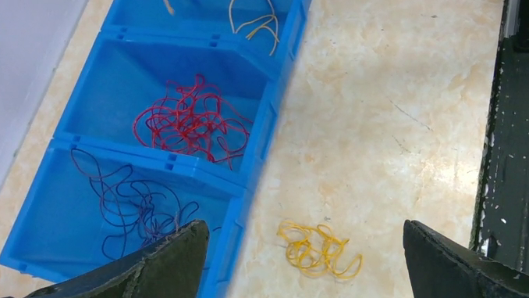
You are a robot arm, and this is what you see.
For the blue bin located at x=134, y=63, what's the left/right correction for the gripper in cm? Answer in JSON. Positive means right.
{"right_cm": -24.0}
Along the line the hand is pointing, how far ahead of the fingertips does the blue bin located at x=134, y=63 lie in cm? Answer in JSON.
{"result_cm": 35.3}
